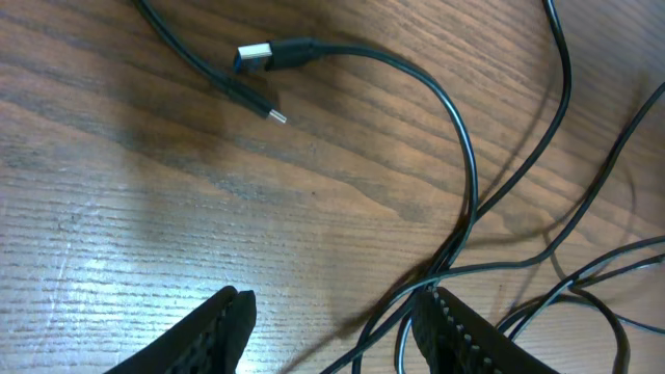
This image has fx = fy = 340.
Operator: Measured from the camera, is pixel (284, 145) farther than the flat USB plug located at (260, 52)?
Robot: yes
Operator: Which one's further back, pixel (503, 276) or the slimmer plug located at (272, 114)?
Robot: pixel (503, 276)
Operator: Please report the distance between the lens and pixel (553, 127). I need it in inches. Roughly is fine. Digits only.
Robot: 8
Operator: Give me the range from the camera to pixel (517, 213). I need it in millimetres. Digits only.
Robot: 217
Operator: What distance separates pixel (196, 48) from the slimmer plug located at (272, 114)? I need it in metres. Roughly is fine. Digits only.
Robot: 0.04
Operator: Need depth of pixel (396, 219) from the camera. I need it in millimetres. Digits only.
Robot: 179
